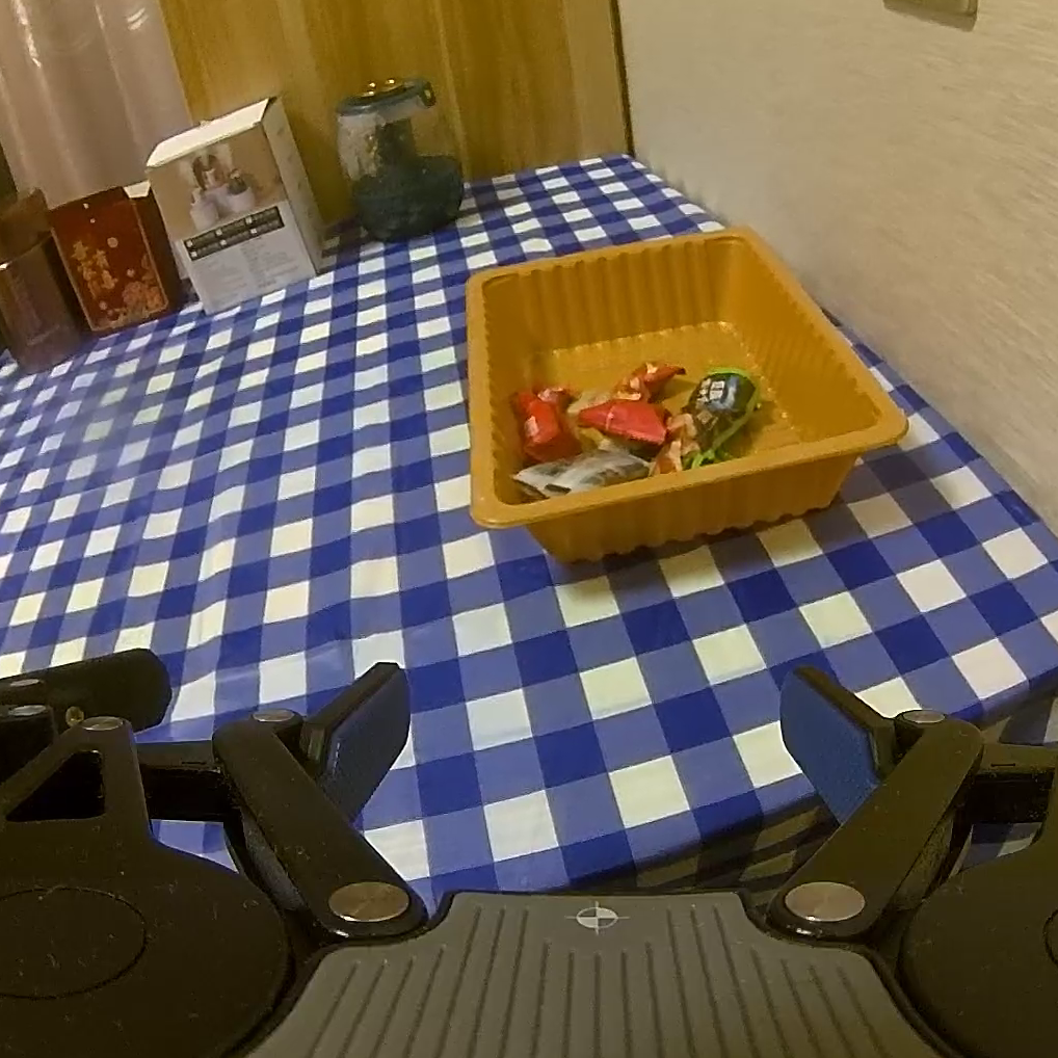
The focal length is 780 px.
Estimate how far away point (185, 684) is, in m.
0.380
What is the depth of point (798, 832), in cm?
30.8
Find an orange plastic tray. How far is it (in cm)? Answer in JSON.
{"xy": [710, 299], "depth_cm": 57.1}
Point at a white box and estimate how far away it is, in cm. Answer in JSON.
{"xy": [231, 187], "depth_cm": 67.8}
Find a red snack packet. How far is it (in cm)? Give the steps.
Location: (635, 422)
Opposite edges: (581, 411), (664, 425)
Size in pixels = √((664 − 581)² + (425 − 411)²) = 84 px
Physical size ≈ 4.9 cm
Distance = focal length × physical size ÷ size in pixels = 780 × 4.9 ÷ 84 = 45.5 cm
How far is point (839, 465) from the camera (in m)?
0.379
